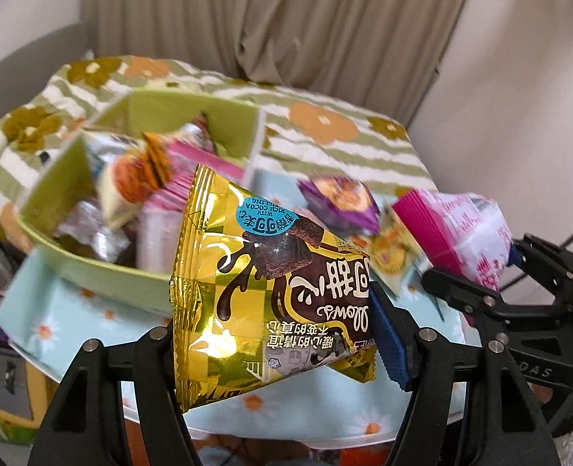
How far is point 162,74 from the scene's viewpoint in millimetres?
964

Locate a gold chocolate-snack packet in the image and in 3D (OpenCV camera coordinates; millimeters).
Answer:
(261, 292), at (-8, 21, 86)

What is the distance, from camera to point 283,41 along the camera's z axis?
1.012 metres

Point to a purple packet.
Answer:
[339,202]

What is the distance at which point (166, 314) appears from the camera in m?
0.247

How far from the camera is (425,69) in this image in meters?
1.019

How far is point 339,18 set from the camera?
36.32 inches

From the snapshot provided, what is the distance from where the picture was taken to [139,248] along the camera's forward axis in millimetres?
259

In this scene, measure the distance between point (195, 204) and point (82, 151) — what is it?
33.0 centimetres

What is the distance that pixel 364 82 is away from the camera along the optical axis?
121.9cm

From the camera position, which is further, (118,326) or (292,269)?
(118,326)

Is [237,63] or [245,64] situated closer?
[245,64]

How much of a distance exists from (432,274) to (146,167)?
0.366 m

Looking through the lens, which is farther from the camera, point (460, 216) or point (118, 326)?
point (118, 326)

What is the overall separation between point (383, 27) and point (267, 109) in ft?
2.695

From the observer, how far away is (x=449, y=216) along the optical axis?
0.419ft

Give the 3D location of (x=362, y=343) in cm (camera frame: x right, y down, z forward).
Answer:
(3.1, 4.7, 9.6)

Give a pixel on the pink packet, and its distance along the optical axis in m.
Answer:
[457, 235], 0.124 m

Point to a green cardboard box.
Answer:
[102, 272]

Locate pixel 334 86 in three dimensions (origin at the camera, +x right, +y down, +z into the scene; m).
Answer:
(0.272, -0.839, 1.255)

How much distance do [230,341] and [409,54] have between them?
1.535 meters
